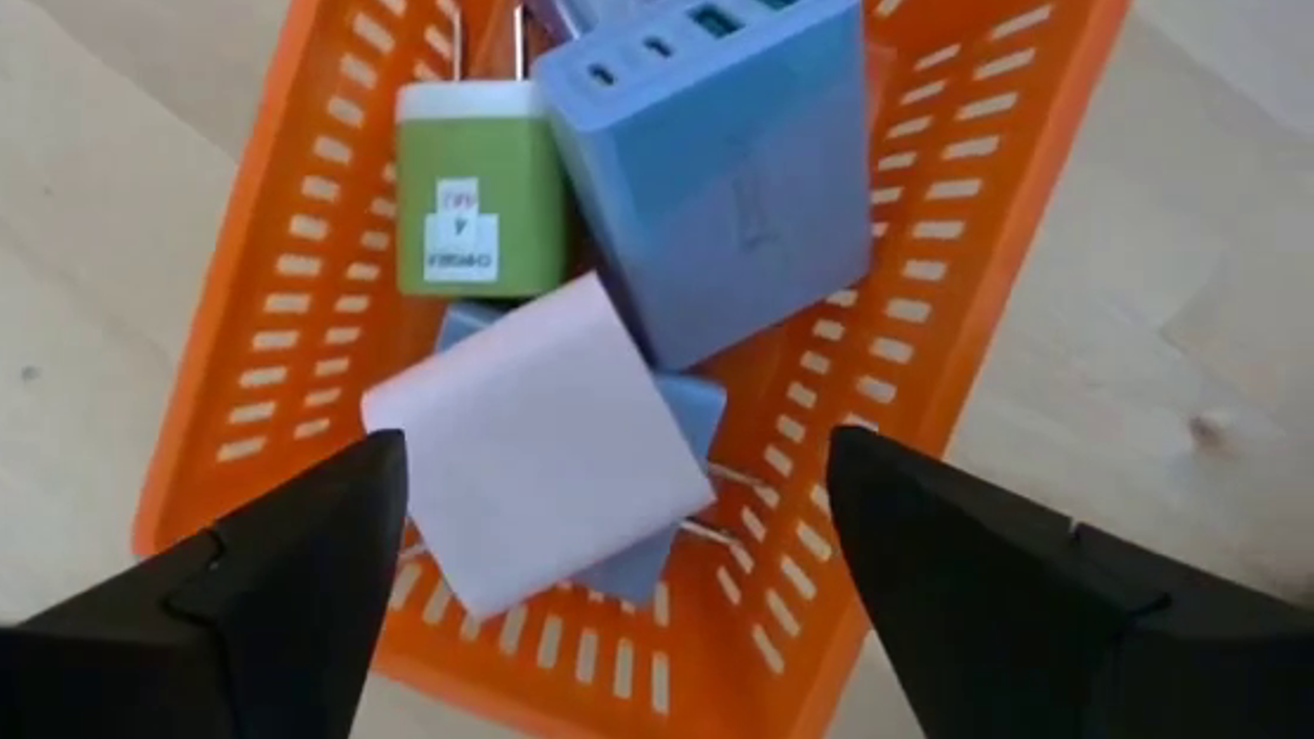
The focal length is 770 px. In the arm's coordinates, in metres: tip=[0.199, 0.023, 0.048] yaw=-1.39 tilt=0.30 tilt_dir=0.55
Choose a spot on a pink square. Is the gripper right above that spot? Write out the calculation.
Pink square: at (533, 444)
Where the gripper would land: (628, 446)
Error right in the picture: about -0.015 m
Error up in the picture: about 0.001 m
Picture right, in the arm's axes = (cos(yaw), sin(yaw)) = (cos(-1.39), sin(-1.39)) = (0.180, -0.984)
Picture up, in the arm's axes = (-sin(yaw), cos(yaw)) = (0.984, 0.180)
Move = error right * picture right + error up * picture up = -0.015 * (0.180, -0.984) + 0.001 * (0.984, 0.180) = (-0.002, 0.015) m
New position = tip + move = (0.199, 0.023) + (-0.002, 0.015) = (0.197, 0.038) m
Length of the move = sqrt((-0.002)^2 + 0.015^2) = 0.015 m
Lined up (within 0.02 m)? 0.015 < 0.02, so yes
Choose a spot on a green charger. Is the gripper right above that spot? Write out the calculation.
Green charger: at (479, 190)
Where the gripper would land: (628, 446)
Error right in the picture: about -0.026 m
Error up in the picture: about 0.041 m
Picture right, in the arm's axes = (cos(yaw), sin(yaw)) = (cos(-1.39), sin(-1.39)) = (0.180, -0.984)
Picture up, in the arm's axes = (-sin(yaw), cos(yaw)) = (0.984, 0.180)
Move = error right * picture right + error up * picture up = -0.026 * (0.180, -0.984) + 0.041 * (0.984, 0.180) = (0.036, 0.033) m
New position = tip + move = (0.199, 0.023) + (0.036, 0.033) = (0.235, 0.056) m
Length of the move = sqrt(0.036^2 + 0.033^2) = 0.049 m
Lined up (within 0.02 m)? 0.049 >= 0.02, so no
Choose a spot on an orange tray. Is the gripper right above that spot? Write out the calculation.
Orange tray: at (273, 361)
Where the gripper would land: (628, 446)
Error right in the picture: about -0.060 m
Error up in the picture: about 0.013 m
Picture right, in the arm's axes = (cos(yaw), sin(yaw)) = (cos(-1.39), sin(-1.39)) = (0.180, -0.984)
Picture up, in the arm's axes = (-sin(yaw), cos(yaw)) = (0.984, 0.180)
Move = error right * picture right + error up * picture up = -0.060 * (0.180, -0.984) + 0.013 * (0.984, 0.180) = (0.002, 0.061) m
New position = tip + move = (0.199, 0.023) + (0.002, 0.061) = (0.201, 0.084) m
Length of the move = sqrt(0.002^2 + 0.061^2) = 0.061 m
Lined up (within 0.02 m)? 0.061 >= 0.02, so no
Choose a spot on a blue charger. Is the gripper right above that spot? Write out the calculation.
Blue charger: at (723, 124)
Where the gripper would land: (628, 446)
Error right in the picture: about 0.013 m
Error up in the picture: about 0.047 m
Picture right, in the arm's axes = (cos(yaw), sin(yaw)) = (cos(-1.39), sin(-1.39)) = (0.180, -0.984)
Picture up, in the arm's axes = (-sin(yaw), cos(yaw)) = (0.984, 0.180)
Move = error right * picture right + error up * picture up = 0.013 * (0.180, -0.984) + 0.047 * (0.984, 0.180) = (0.049, -0.004) m
New position = tip + move = (0.199, 0.023) + (0.049, -0.004) = (0.248, 0.019) m
Length of the move = sqrt(0.049^2 + (-0.004)^2) = 0.049 m
Lined up (within 0.02 m)? 0.049 >= 0.02, so no
